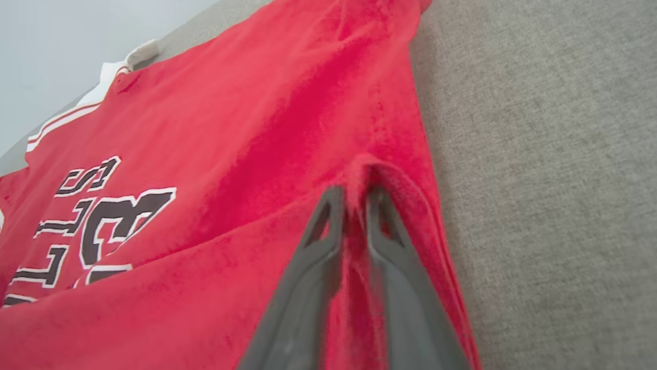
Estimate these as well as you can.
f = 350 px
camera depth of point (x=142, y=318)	149 millimetres
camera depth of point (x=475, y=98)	118 millimetres
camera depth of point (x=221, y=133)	178 millimetres
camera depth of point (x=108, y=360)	150 millimetres
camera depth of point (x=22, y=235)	247 millimetres
